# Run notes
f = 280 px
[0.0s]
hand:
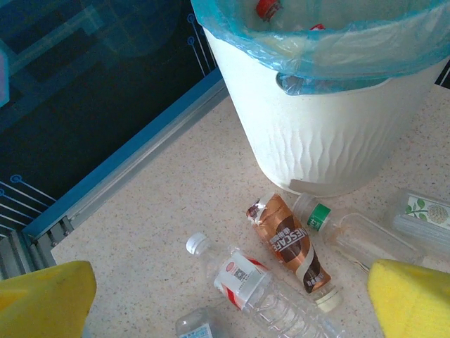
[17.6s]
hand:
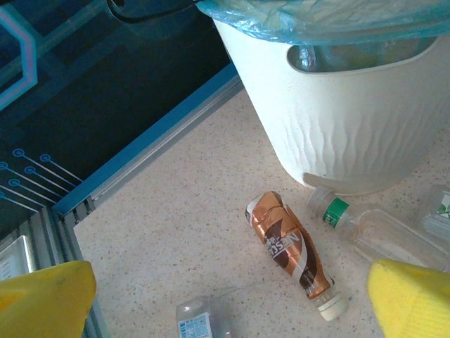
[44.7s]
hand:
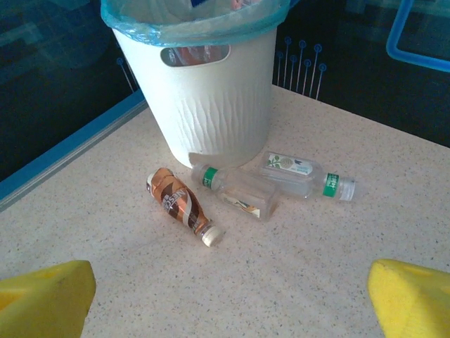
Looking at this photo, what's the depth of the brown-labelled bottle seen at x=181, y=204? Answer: 45.5 centimetres
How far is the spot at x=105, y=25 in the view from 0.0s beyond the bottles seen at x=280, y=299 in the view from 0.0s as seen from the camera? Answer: 10.6 centimetres
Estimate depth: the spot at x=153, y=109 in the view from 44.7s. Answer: 48.2 centimetres
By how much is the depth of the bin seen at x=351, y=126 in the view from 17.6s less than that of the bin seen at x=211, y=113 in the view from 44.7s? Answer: 18.7 centimetres
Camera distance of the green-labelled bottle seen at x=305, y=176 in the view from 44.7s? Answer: 46.0 centimetres
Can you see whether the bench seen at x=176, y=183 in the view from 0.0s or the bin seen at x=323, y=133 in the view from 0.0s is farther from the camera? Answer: the bench
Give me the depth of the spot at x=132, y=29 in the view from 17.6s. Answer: 47.5 centimetres
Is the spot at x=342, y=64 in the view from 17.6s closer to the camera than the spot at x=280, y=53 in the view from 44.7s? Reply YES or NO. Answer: YES
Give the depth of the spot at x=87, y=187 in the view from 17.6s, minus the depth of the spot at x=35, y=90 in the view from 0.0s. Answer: 15.8 centimetres
